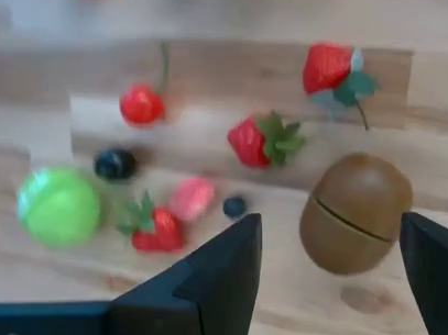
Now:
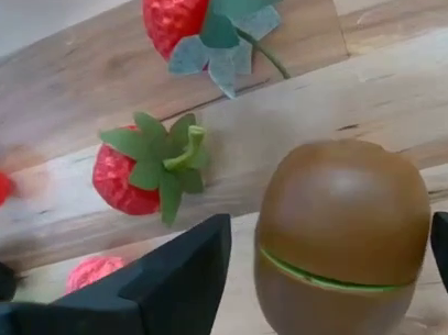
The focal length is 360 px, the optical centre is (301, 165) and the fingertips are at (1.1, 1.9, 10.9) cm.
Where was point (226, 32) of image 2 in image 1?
[349, 97]
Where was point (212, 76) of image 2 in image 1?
[329, 111]
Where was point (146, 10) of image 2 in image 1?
[309, 64]
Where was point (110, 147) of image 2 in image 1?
[254, 125]
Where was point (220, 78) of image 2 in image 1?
[333, 113]
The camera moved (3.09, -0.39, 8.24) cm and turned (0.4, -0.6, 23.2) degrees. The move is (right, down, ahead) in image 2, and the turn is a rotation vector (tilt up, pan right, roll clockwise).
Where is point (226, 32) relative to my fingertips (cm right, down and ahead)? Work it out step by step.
In image 1: (349, 97)
Lens distortion: small
Without the rotation = (349, 97) rotated by (-0.4, 0.6, -23.2) degrees = (322, 85)
Parallax in x = 322 - 226 = 96 px
Pixels from centre = 322 - 301 = 21 px
Depth = (focal length * move right - pixels from centre * move ahead) / parallax = (360 * 3.09 - 21 * 8.24) / 96 = (1112.4 - 173.04) / 96 = 939.36 / 96 = 9.8 cm
Right of the camera = (x - centre x) * depth / focal length = (226 - 301) * 9.8 / 360 = -2.0 cm
Down from the camera = (y - centre y) * depth / focal length = (32 - 165) * 9.8 / 360 = -3.6 cm
Offset = (right, down, depth) - fingertips = (-2.0, -3.6, 9.8) - (1.1, 1.9, 10.9) = (-3.1, -5.5, -1.1) cm
Between the fingers? no
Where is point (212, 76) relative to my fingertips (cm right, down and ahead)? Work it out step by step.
In image 1: (329, 111)
Lens distortion: small
Without the rotation = (329, 111) rotated by (-0.4, 0.6, -23.2) degrees = (310, 106)
Parallax in x = 310 - 212 = 98 px
Pixels from centre = 310 - 301 = 9 px
Depth = (focal length * move right - pixels from centre * move ahead) / parallax = (360 * 3.09 - 9 * 8.24) / 98 = (1112.4 - 74.16) / 98 = 1038.24 / 98 = 10.6 cm
Right of the camera = (x - centre x) * depth / focal length = (212 - 301) * 10.6 / 360 = -2.6 cm
Down from the camera = (y - centre y) * depth / focal length = (76 - 165) * 10.6 / 360 = -2.6 cm
Offset = (right, down, depth) - fingertips = (-2.6, -2.6, 10.6) - (1.1, 1.9, 10.9) = (-3.7, -4.5, -0.3) cm
Between the fingers? no
